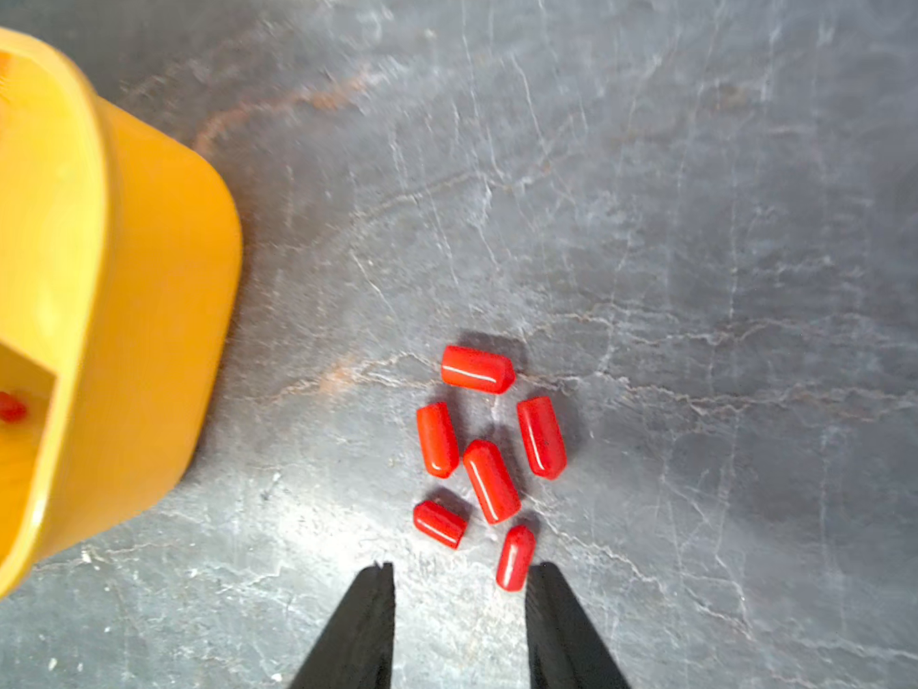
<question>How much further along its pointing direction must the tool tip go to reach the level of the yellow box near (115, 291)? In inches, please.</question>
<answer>2.2 inches ahead.</answer>
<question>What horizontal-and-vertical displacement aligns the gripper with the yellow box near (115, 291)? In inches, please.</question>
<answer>3.8 inches to the left and 1.7 inches up in the gripper frame.</answer>
